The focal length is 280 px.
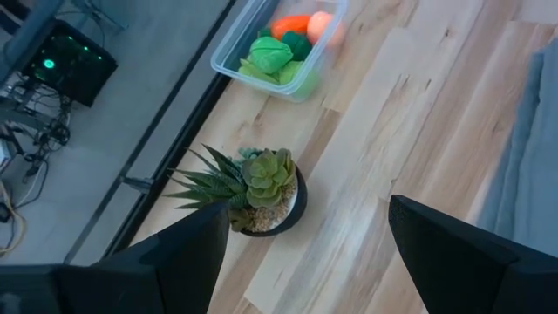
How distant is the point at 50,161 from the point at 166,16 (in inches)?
62.72

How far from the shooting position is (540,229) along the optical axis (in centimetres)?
23.8

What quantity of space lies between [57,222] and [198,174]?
7.734ft

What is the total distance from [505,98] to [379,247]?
215 mm

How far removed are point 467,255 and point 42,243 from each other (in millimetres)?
2711

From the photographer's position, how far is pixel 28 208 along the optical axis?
2273mm

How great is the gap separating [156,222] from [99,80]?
8.136 feet

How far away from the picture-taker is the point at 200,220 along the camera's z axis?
0.085 meters

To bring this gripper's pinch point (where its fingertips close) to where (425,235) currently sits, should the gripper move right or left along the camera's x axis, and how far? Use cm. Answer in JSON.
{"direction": "right", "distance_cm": 3.2}

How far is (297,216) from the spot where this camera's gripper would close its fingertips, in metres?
0.216

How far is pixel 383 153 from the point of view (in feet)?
1.126

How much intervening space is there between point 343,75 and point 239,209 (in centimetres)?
24.4

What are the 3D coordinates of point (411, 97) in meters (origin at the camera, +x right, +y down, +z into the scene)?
(0.163, -0.079, 0.354)

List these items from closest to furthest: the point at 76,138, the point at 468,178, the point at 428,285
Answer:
the point at 428,285 < the point at 468,178 < the point at 76,138

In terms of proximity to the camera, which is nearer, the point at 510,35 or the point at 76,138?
the point at 510,35

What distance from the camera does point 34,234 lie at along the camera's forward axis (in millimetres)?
2112

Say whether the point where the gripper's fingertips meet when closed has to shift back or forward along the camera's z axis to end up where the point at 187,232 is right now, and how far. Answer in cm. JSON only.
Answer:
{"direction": "back", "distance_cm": 3.4}

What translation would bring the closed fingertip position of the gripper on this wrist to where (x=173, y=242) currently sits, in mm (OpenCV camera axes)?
(-37, 1, -40)

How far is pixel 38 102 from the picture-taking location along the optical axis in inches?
98.64

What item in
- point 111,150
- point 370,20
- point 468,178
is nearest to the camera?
point 468,178

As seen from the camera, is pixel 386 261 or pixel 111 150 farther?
pixel 111 150

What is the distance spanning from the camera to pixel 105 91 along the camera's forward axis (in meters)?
2.403

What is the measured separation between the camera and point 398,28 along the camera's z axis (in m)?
0.397

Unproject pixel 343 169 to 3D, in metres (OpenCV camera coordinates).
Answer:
(0.078, 0.012, 0.357)

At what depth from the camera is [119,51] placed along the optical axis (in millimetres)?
2541

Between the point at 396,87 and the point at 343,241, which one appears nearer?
the point at 343,241

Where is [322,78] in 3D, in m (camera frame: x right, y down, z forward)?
(0.060, -0.123, 0.422)
